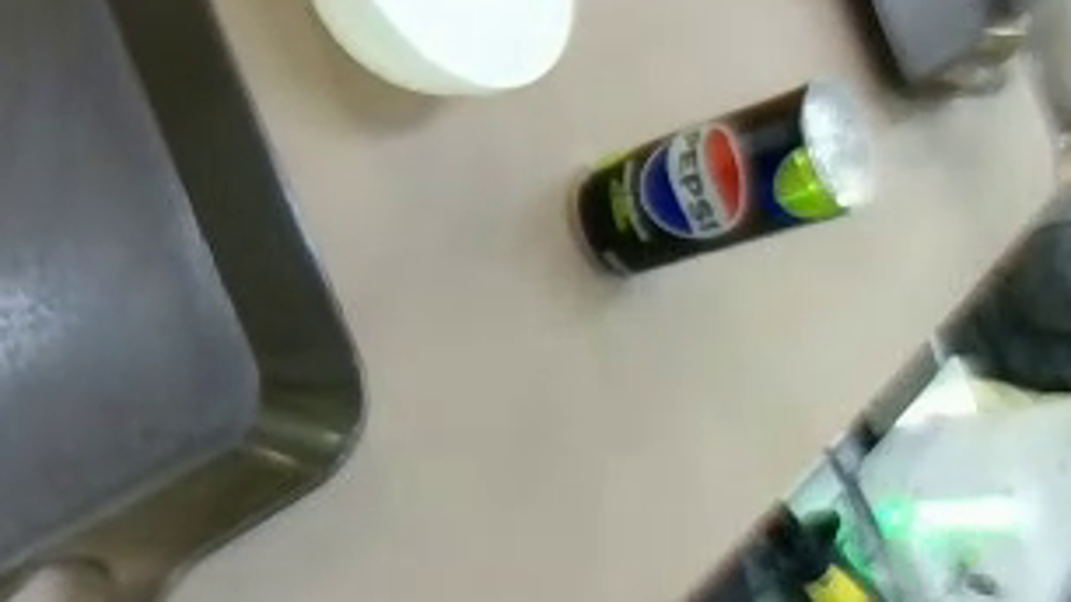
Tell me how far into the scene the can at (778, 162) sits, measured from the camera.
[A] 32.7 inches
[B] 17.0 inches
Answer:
B
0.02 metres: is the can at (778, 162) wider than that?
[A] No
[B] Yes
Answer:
B
